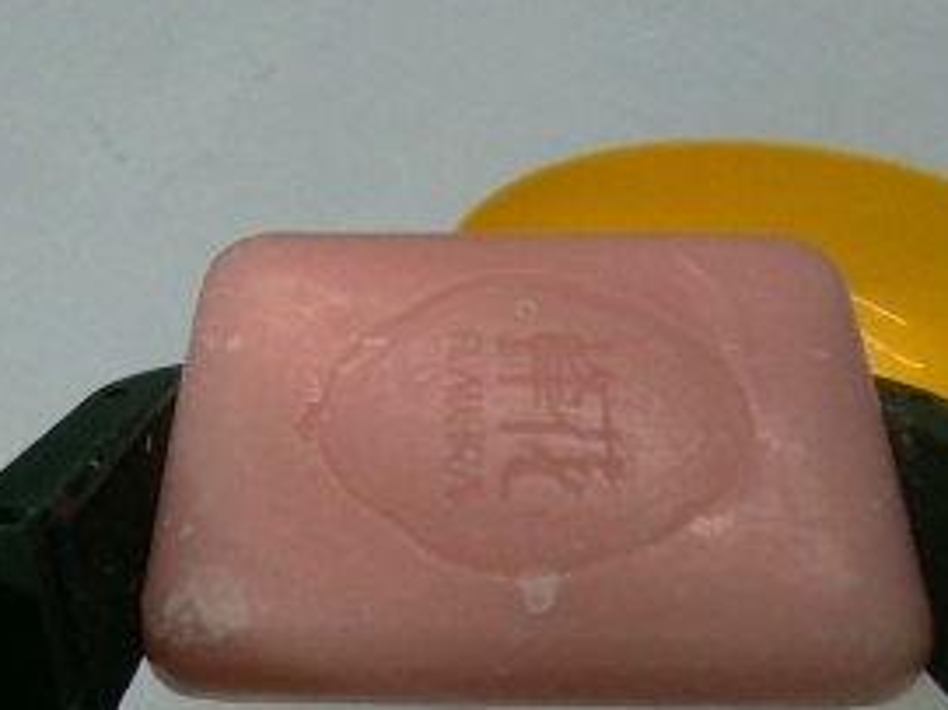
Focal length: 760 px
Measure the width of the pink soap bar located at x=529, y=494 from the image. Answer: 0.047 metres
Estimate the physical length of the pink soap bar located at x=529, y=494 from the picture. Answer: 0.071 metres
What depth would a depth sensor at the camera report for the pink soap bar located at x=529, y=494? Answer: 0.072 metres
